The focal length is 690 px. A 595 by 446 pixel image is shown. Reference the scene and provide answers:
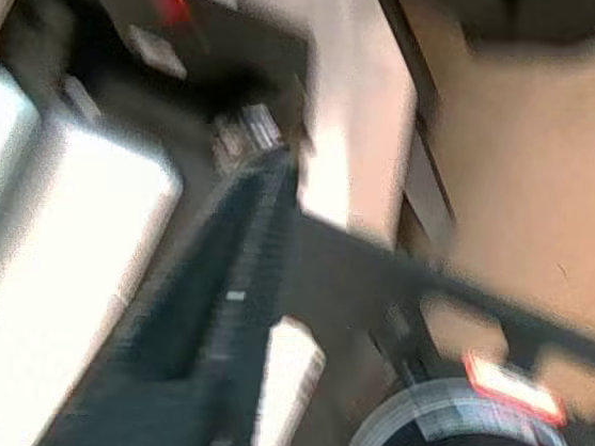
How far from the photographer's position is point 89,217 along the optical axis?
0.274 m

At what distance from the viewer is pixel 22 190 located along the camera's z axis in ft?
0.918

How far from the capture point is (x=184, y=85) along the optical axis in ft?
2.081

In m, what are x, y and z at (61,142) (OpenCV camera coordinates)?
(-0.086, -0.031, 0.274)

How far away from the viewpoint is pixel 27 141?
0.279 meters

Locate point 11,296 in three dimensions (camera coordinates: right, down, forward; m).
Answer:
(-0.106, 0.027, 0.285)

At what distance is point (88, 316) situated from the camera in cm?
27.9

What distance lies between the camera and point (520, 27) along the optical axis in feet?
0.839

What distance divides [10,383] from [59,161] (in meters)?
0.088

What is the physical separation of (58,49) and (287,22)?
21.8 cm

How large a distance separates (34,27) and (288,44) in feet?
0.790

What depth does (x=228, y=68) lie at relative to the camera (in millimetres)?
612

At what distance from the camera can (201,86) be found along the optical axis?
629mm

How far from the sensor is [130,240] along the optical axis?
0.890 feet

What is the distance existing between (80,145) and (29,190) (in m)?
0.027

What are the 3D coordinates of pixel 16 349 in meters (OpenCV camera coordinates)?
(-0.104, 0.047, 0.288)
